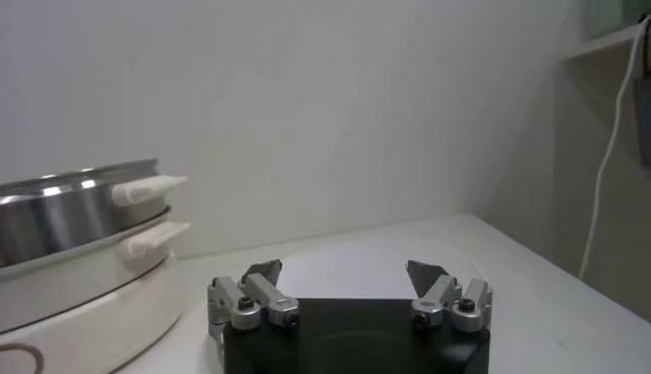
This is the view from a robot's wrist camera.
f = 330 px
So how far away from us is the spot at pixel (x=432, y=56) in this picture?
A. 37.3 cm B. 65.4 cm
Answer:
B. 65.4 cm
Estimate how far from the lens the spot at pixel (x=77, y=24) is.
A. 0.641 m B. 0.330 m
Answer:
A. 0.641 m
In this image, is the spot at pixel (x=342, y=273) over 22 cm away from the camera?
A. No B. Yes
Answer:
B. Yes
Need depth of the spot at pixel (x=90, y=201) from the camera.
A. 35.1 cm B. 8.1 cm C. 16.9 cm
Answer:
A. 35.1 cm
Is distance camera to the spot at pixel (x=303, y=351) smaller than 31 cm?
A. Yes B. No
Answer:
A. Yes
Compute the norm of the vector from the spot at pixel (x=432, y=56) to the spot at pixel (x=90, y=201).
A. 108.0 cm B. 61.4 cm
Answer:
B. 61.4 cm
